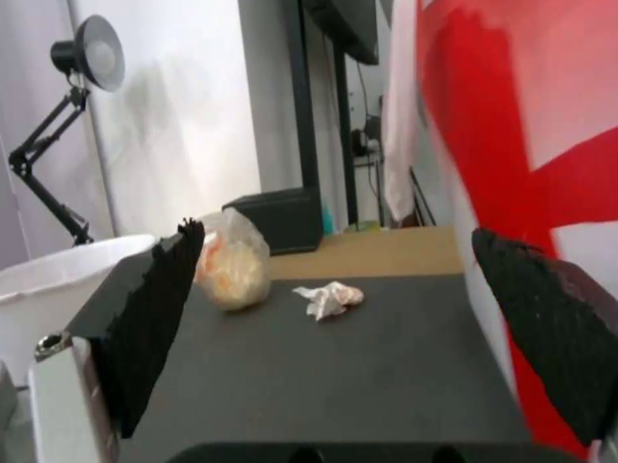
the crumpled white tissue at <329, 299> depth: 0.401 m
estimated depth of the takeout bag at <520, 127>: 0.147 m
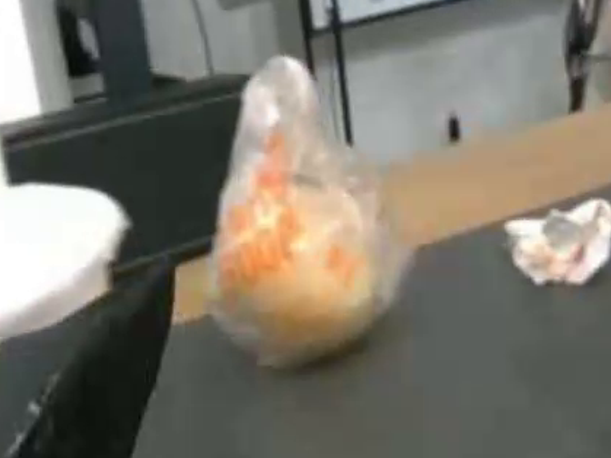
the crumpled white tissue at <563, 242> depth: 0.368 m
estimated depth of the point at <464, 35>: 3.160 m
